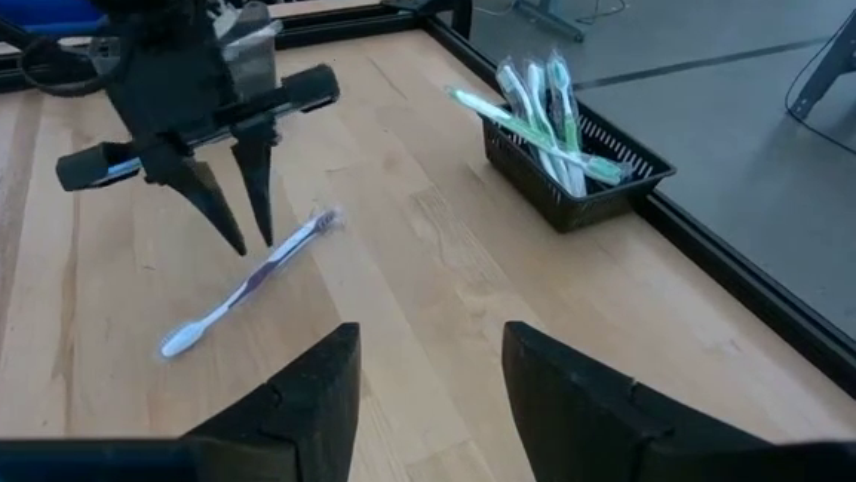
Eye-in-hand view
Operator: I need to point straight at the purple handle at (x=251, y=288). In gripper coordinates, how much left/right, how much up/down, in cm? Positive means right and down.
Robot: -11.6, 10.0
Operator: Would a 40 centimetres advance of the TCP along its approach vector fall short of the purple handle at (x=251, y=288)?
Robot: No.
